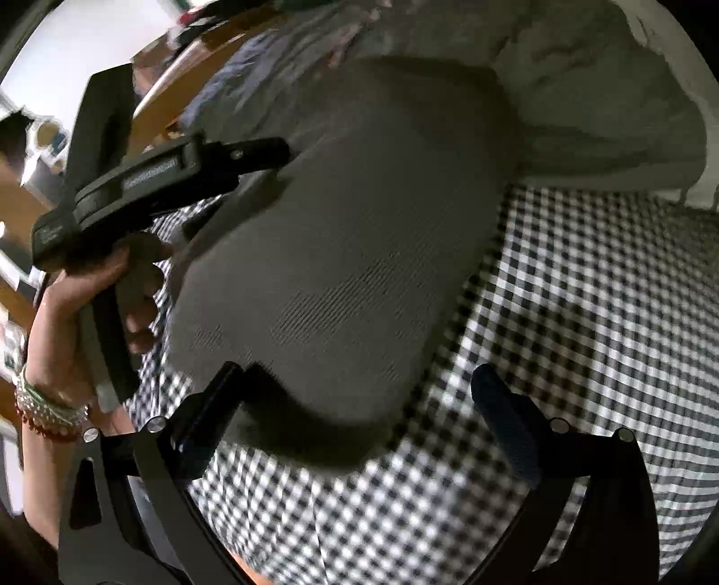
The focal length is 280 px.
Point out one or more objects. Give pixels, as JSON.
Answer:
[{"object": "checked bed sheet", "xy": [561, 279]}, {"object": "folded grey garment", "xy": [351, 234]}, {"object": "quilt", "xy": [597, 90]}, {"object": "black-and-white checked sheet", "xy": [584, 315]}]

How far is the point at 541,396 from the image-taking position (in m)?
0.113

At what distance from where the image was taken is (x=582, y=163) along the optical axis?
0.506ft

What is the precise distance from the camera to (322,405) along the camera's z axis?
0.115m

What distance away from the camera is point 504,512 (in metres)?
0.088

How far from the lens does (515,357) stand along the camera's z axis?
0.128 m
